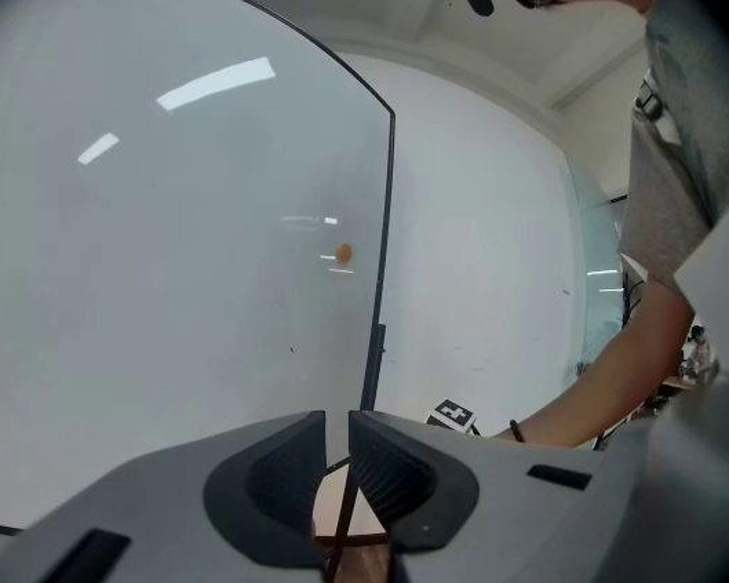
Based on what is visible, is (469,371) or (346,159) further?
(469,371)

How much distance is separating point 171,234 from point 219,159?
10.9cm

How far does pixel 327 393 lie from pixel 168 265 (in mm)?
311

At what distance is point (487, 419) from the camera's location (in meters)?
0.792

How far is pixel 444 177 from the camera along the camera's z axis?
0.824 metres

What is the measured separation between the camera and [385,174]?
1.520 feet

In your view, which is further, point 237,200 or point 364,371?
point 364,371

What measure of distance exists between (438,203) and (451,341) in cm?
54.9

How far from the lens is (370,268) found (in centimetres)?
42.3

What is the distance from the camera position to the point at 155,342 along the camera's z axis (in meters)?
0.146

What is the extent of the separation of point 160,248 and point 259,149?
18.0cm

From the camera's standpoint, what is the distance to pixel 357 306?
39.8 centimetres

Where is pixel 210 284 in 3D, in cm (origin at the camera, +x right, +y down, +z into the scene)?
(-17.0, -1.0, 19.5)

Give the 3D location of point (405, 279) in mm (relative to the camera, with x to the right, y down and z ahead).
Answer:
(148, -45, 744)

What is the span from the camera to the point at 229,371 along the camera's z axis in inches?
8.25

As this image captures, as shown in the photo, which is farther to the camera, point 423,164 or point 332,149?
point 423,164

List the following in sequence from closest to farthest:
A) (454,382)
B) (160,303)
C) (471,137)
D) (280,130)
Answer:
1. (160,303)
2. (280,130)
3. (454,382)
4. (471,137)

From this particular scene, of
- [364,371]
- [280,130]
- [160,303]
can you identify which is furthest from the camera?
[364,371]

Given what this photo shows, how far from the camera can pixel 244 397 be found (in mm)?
223

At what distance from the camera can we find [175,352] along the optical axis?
6.40 inches

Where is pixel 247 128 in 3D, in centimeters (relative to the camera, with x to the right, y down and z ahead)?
(-14.8, -22.1, 21.4)

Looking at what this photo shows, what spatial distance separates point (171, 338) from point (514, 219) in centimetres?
125.8

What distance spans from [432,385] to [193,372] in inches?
30.28
